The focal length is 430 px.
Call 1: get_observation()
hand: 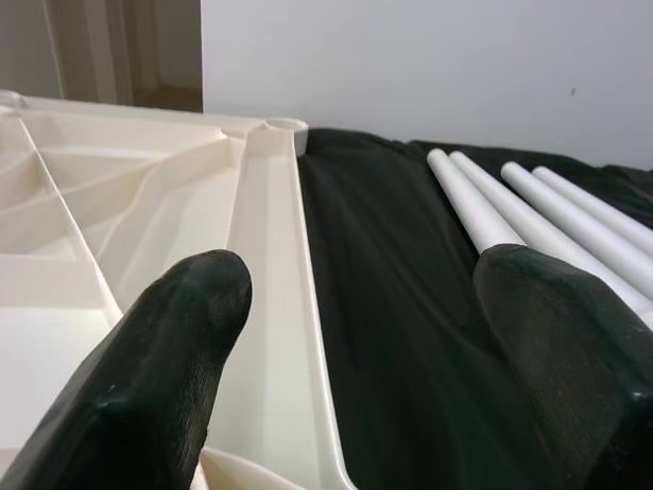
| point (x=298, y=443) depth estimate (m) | 0.175 |
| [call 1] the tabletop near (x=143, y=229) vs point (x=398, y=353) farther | tabletop near (x=143, y=229) |
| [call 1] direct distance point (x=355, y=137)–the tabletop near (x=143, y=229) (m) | 0.362 |
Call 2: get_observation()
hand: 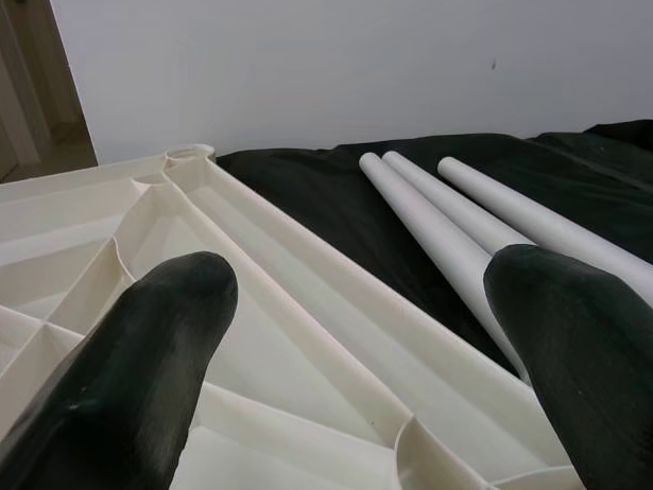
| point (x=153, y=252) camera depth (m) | 0.345 |
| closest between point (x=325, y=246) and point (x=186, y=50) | point (x=325, y=246) |
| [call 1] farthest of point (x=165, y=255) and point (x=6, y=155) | point (x=6, y=155) |
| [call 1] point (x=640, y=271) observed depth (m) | 0.340 |
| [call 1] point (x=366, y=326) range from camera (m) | 0.267 |
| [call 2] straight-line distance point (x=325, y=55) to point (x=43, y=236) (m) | 0.375 |
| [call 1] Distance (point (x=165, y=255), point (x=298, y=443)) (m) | 0.158 |
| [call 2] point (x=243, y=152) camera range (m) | 0.554 |
